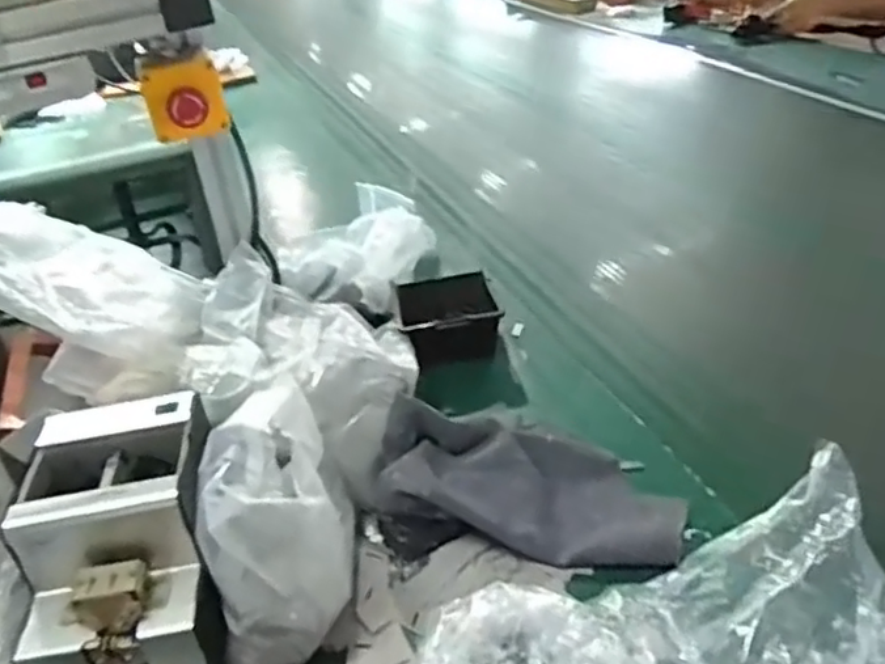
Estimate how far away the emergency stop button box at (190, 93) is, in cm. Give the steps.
Endpoints: (172, 60), (192, 141)
True size ≈ 7.9 cm
Size in the image = √((192 − 172)² + (141 − 60)²) = 83 px
Focal length ≈ 770 px
Depth = focal length × true size / size in the image = 770 × 7.9 / 83 = 73.3 cm
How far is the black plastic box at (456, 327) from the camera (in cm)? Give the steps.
Endpoints: (402, 330), (501, 311)
True size ≈ 11.7 cm
Size in the image = √((501 − 402)² + (330 − 311)²) = 101 px
Depth = focal length × true size / size in the image = 770 × 11.7 / 101 = 89.2 cm
